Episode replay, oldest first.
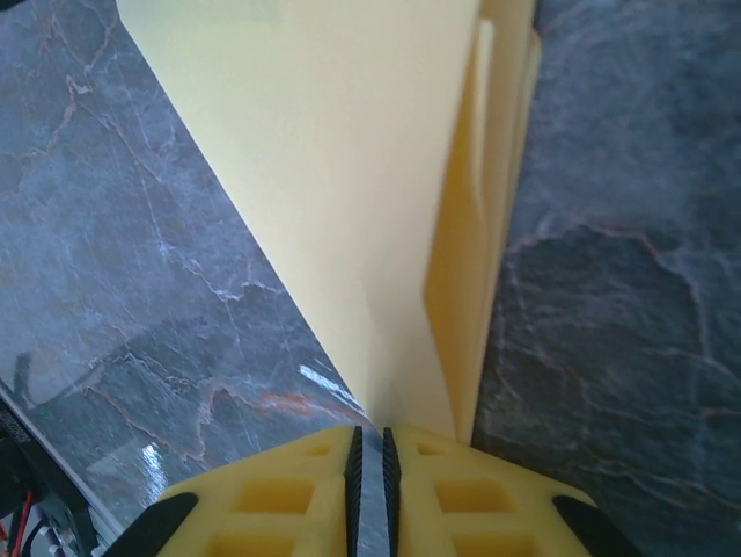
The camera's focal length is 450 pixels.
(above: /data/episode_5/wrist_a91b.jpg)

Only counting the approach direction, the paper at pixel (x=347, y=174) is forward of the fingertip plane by 0.008m.
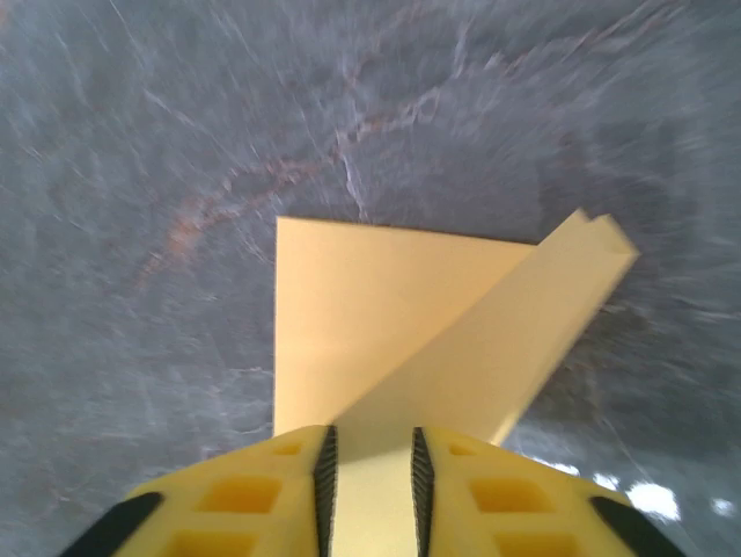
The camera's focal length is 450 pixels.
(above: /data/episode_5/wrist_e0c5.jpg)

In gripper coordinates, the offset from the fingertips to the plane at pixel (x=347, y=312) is 0.007m to the left, 0.012m up and 0.033m forward.
